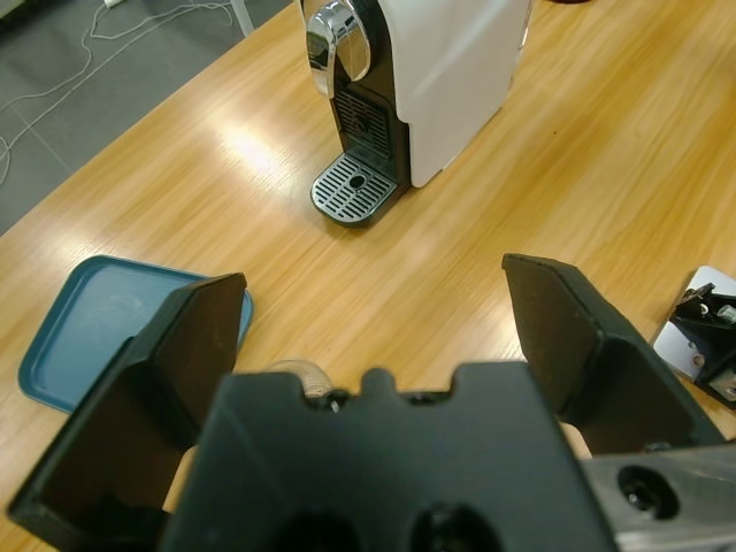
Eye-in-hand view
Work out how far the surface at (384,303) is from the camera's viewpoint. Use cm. 35.3 cm
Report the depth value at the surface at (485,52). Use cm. 32.0 cm
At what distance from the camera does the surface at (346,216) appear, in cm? 36.7 cm
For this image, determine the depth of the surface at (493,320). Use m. 0.334 m
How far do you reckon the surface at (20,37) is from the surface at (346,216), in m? 3.543 m
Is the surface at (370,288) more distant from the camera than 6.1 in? yep
